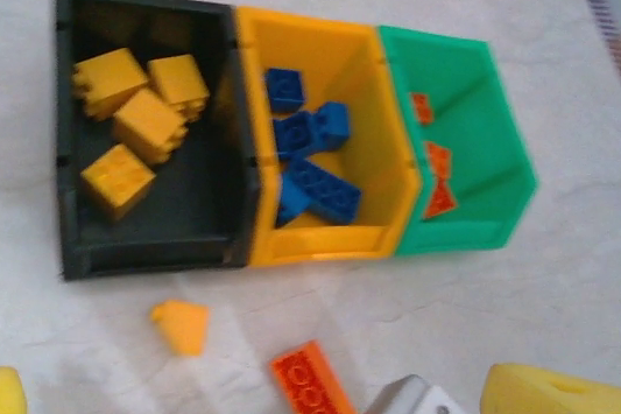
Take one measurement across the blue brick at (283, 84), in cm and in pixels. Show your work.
Real size ~ 3.7 cm
Edges: (281, 68), (289, 112)
Apparent size = sqrt((289 - 281)**2 + (112 - 68)**2) = 45 px
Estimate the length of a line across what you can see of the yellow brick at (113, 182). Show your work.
Real size ~ 3.7 cm
Edges: (96, 199), (137, 159)
Apparent size = sqrt((137 - 96)**2 + (199 - 159)**2) = 57 px
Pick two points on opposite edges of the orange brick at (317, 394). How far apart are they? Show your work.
Real size ~ 3.6 cm
Edges: (293, 408), (338, 383)
Apparent size = sqrt((338 - 293)**2 + (408 - 383)**2) = 51 px
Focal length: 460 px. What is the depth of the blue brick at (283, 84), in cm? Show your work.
Depth = focal length * real size / apparent size = 460 * 3.7 / 45 = 37.8 cm
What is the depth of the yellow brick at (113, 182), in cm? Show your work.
Depth = focal length * real size / apparent size = 460 * 3.7 / 57 = 29.9 cm
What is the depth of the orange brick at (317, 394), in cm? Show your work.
Depth = focal length * real size / apparent size = 460 * 3.6 / 51 = 32.5 cm
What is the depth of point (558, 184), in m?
0.498
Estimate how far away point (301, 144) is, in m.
0.366
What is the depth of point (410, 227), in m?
0.344
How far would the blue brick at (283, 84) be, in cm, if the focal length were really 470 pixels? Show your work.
Depth = focal length * real size / apparent size = 470 * 3.7 / 45 = 38.6 cm
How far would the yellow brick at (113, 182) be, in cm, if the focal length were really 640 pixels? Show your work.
Depth = focal length * real size / apparent size = 640 * 3.7 / 57 = 41.5 cm
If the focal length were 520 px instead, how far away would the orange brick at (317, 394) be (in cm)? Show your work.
Depth = focal length * real size / apparent size = 520 * 3.6 / 51 = 36.7 cm
